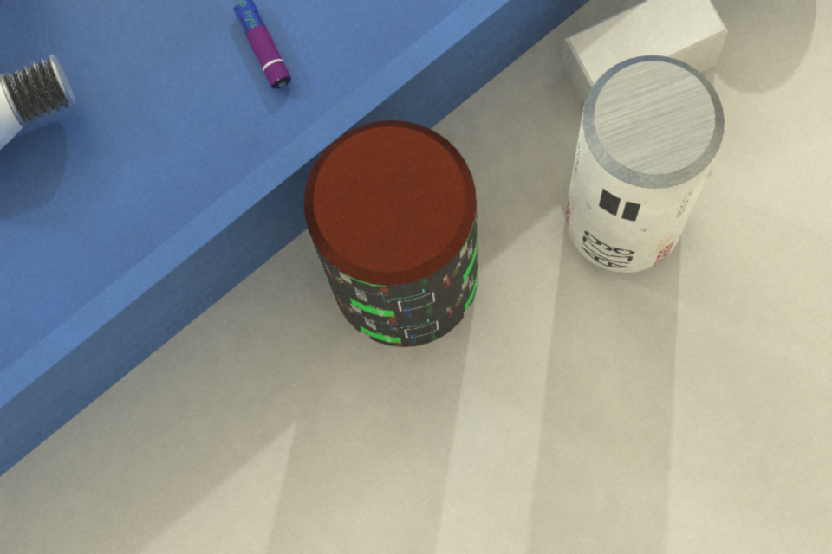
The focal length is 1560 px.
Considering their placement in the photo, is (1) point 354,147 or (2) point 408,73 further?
(2) point 408,73

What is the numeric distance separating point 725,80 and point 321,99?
189mm

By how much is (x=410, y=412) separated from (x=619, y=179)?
16.8 centimetres

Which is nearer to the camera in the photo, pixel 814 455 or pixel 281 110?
pixel 814 455

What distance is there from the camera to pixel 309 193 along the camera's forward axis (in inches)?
23.37

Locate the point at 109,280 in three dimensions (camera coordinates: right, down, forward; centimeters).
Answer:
(-14.0, 0.1, 71.1)

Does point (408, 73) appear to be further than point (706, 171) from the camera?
Yes

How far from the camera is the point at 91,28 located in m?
0.742

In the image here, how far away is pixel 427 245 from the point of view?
58.5cm

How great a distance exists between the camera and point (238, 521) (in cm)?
68.4

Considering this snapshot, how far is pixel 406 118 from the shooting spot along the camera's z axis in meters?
0.688

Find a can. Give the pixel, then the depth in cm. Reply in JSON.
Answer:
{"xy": [641, 161], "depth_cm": 57.7}

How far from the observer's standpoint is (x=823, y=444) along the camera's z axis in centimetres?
68.1

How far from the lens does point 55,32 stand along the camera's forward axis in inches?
29.24

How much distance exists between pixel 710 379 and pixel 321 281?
0.180 meters

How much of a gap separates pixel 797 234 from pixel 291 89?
243 mm

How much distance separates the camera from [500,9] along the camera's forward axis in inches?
25.99

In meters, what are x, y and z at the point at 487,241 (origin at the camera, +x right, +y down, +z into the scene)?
(0.033, -0.016, 0.711)
